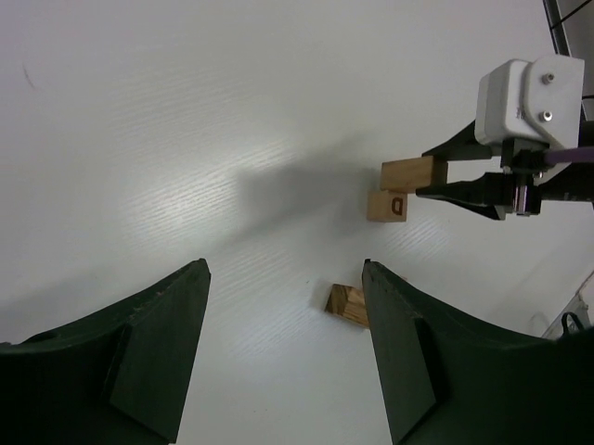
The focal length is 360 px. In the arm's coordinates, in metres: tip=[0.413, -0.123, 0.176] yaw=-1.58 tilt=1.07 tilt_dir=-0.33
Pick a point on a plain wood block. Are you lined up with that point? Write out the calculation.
Plain wood block: at (347, 300)
Spot straight below the gripper: (190, 266)
Error right in the image ≈ 0.140 m
Error up in the image ≈ -0.034 m
Image right, in the arm's axes = (cos(yaw), sin(yaw)) = (cos(-1.58), sin(-1.58)) = (-0.009, -1.000)
Image up, in the arm's axes = (-sin(yaw), cos(yaw)) = (1.000, -0.009)
Move = error right · image right + error up · image up = 0.140 · (-0.009, -1.000) + (-0.034) · (1.000, -0.009) = (-0.035, -0.140) m
New position = tip + move = (0.413, -0.123) + (-0.035, -0.140) = (0.378, -0.263) m
Length of the move = √((-0.035)² + (-0.140)²) = 0.144 m
Lined up (within 0.02 m)? 0.144 ≥ 0.02, so no
